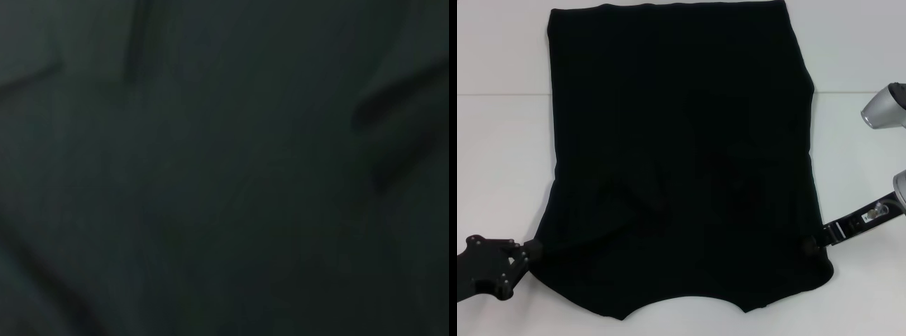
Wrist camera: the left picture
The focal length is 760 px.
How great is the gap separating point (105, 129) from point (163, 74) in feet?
0.107

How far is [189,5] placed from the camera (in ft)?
1.024

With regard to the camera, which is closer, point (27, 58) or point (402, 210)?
point (402, 210)

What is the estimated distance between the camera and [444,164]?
0.797ft

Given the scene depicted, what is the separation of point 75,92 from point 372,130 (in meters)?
0.134

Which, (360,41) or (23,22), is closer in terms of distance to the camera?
(360,41)

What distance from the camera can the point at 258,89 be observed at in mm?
283

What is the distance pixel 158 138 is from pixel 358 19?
0.088 meters

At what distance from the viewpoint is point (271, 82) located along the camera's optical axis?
0.924 ft

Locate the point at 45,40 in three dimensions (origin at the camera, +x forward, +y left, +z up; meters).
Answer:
(0.343, 0.077, 0.055)

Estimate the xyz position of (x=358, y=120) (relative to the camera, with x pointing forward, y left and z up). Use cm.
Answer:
(25.8, -4.6, 1.6)

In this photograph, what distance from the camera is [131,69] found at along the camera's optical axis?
31.6 centimetres

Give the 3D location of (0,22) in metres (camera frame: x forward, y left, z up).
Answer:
(0.360, 0.100, 0.066)

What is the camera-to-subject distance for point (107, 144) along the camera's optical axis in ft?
1.016

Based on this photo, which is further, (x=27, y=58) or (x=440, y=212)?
(x=27, y=58)

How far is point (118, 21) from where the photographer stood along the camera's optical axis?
323 mm

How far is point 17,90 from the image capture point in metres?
0.345

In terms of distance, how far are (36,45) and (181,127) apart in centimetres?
9.1

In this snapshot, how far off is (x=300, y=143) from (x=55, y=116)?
0.115 meters

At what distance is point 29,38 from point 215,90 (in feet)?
0.335

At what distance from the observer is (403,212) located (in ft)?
0.804

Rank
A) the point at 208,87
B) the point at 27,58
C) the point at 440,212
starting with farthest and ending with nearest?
1. the point at 27,58
2. the point at 208,87
3. the point at 440,212

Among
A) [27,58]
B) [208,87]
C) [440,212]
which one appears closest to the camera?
[440,212]
